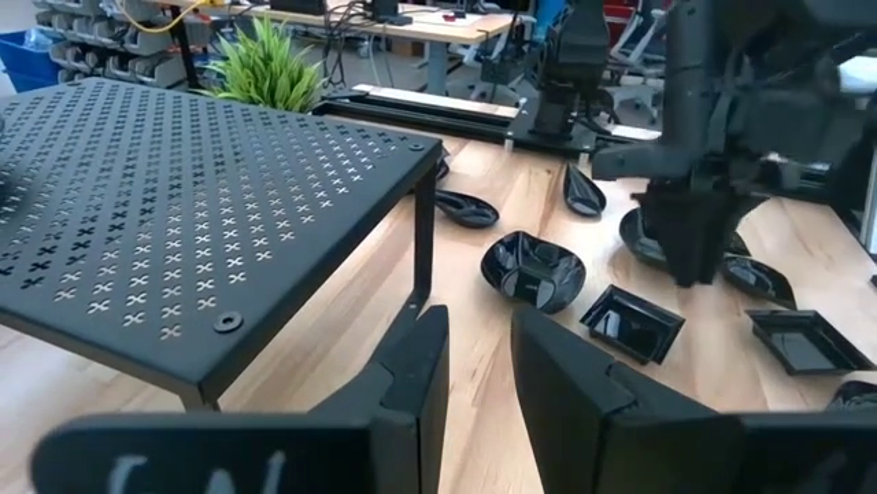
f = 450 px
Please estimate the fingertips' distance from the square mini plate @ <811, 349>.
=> 0.355 m
